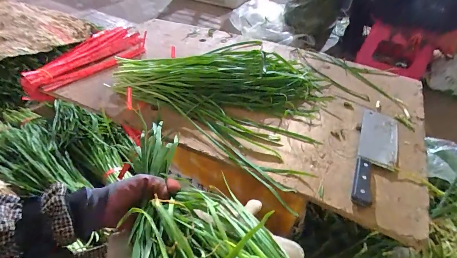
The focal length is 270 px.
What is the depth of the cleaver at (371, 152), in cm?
51.5
